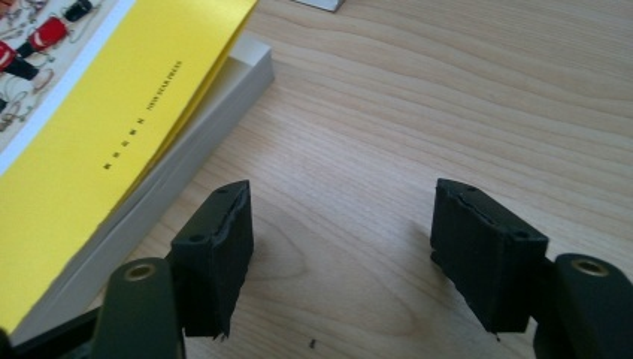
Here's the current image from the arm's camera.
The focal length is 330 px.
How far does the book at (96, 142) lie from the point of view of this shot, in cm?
9.7
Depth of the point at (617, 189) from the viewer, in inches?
4.6
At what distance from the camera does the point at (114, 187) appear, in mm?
92
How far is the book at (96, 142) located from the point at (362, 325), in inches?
3.8
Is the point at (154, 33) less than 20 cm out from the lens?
yes
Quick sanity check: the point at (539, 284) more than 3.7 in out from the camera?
no
